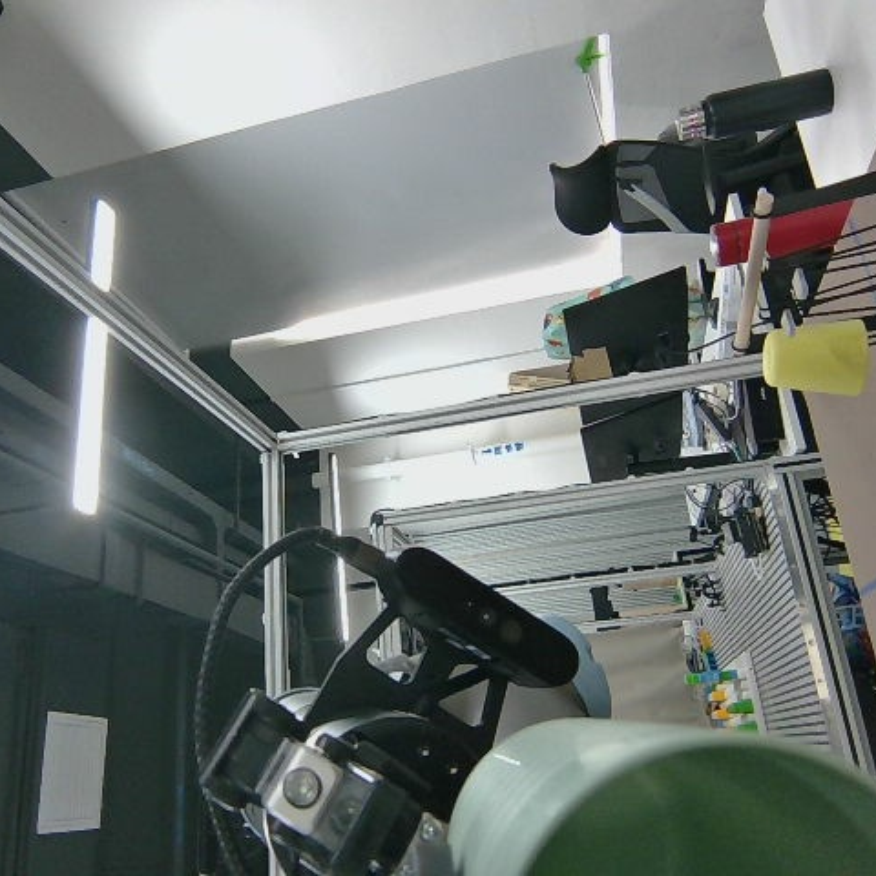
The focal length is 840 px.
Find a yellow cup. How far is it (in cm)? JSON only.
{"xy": [822, 356], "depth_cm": 81.3}
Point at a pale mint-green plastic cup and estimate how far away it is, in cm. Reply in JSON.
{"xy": [579, 794], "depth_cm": 14.1}
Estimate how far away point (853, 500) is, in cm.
119.7
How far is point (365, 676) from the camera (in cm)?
35.0
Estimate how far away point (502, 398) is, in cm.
148.8
